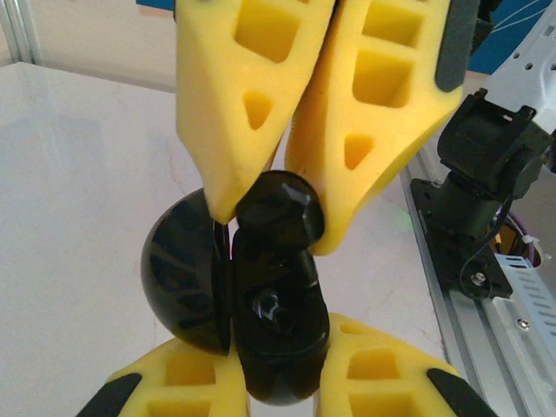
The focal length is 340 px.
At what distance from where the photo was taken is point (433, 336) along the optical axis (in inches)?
11.12

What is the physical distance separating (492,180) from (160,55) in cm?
59.9

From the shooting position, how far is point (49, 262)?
11.11 inches

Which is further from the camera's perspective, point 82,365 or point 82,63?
point 82,63

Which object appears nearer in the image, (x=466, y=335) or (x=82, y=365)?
(x=82, y=365)

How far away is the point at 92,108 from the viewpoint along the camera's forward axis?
0.527 m

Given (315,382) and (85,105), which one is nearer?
(315,382)

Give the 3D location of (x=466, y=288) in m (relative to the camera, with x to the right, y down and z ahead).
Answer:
(0.178, 0.077, 0.321)

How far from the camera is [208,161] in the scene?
62mm

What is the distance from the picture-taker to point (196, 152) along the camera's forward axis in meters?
0.065

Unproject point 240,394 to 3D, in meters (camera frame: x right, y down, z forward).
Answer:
(-0.007, 0.032, 0.058)

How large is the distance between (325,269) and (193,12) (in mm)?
291

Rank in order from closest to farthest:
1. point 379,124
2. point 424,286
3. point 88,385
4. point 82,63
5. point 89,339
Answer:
point 379,124 → point 88,385 → point 89,339 → point 424,286 → point 82,63

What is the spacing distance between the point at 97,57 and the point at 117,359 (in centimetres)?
63.9

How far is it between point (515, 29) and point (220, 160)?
0.672 metres

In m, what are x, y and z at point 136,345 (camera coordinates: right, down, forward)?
(-0.099, 0.096, 0.238)

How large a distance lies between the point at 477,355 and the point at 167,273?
0.297 m

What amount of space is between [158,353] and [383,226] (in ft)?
1.172

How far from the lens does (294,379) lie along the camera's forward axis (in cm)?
6.9

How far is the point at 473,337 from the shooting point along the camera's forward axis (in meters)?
0.288

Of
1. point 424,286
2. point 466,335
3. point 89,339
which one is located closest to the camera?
point 89,339

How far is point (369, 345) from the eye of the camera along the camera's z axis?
0.071 meters

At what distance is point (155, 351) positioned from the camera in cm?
7.1
